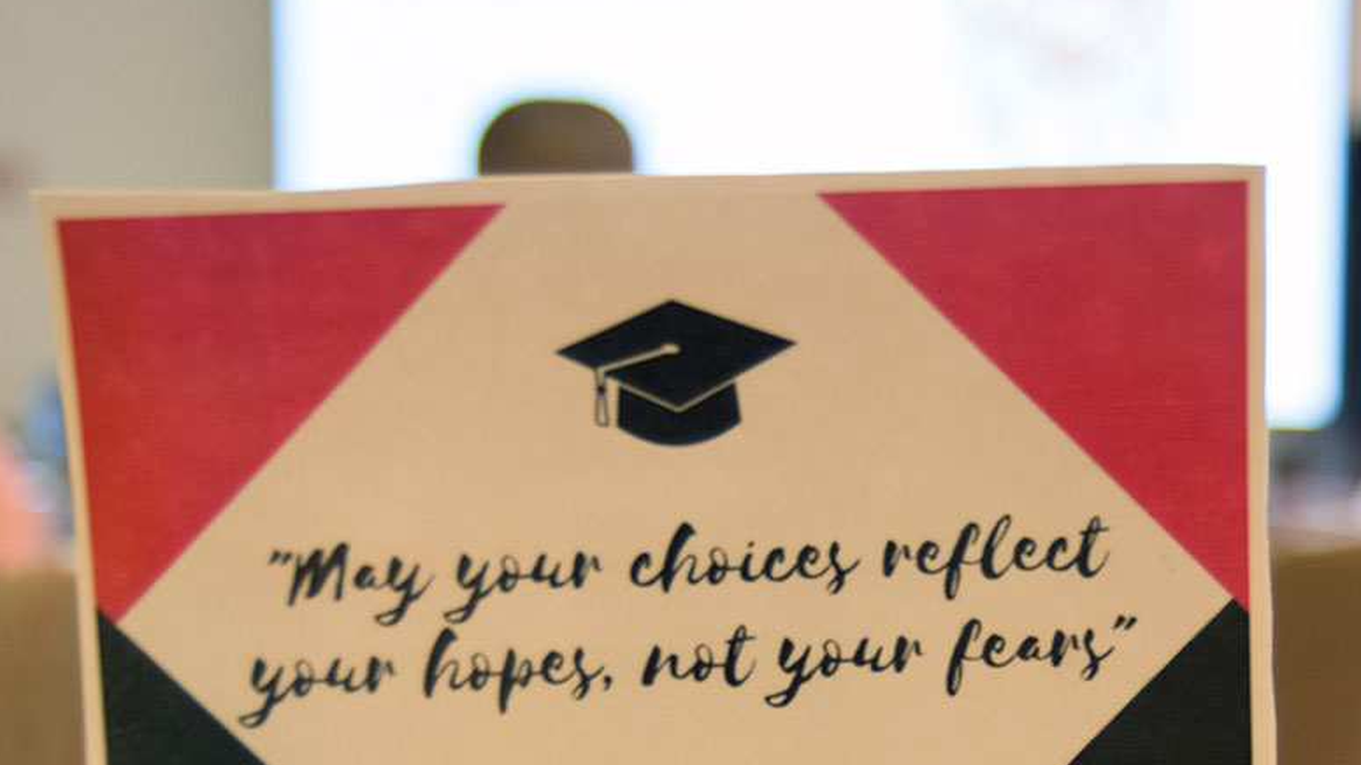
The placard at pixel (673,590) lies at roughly 0.354 m from the camera.
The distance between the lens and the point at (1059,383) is 0.354 m.
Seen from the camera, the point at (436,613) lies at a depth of 0.354 m.
